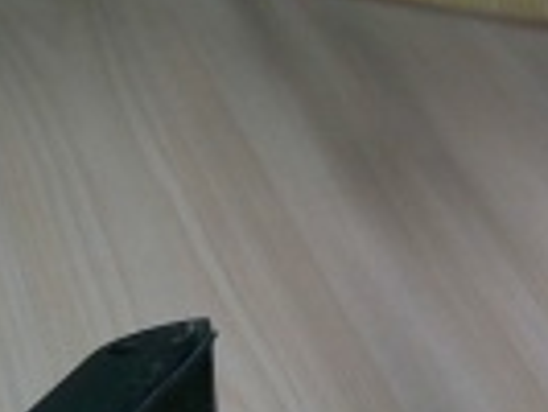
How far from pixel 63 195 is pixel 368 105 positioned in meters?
0.089

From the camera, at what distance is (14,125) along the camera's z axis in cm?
29.1

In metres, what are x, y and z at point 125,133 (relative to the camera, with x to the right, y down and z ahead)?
(-0.041, -0.020, 0.278)

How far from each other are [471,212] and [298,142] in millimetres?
56

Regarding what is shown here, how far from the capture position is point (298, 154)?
25.7cm

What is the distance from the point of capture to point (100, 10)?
32.1 centimetres

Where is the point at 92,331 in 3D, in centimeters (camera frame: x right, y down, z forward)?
(-4.4, 3.2, 23.3)

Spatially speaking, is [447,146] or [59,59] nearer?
[447,146]

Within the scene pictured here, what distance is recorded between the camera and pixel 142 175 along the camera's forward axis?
26.6cm

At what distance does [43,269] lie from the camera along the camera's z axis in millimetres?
250

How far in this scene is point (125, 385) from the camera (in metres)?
0.086

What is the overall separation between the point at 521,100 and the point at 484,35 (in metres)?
0.031

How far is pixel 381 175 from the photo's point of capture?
0.806ft

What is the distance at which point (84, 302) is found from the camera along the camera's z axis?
24.0 cm

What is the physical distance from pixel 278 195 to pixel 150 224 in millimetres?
35

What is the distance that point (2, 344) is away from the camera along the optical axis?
237mm

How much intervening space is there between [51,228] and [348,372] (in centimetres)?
9.7

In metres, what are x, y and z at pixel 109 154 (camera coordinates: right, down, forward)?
(-0.045, -0.014, 0.273)

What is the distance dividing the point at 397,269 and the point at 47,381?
8.8 cm
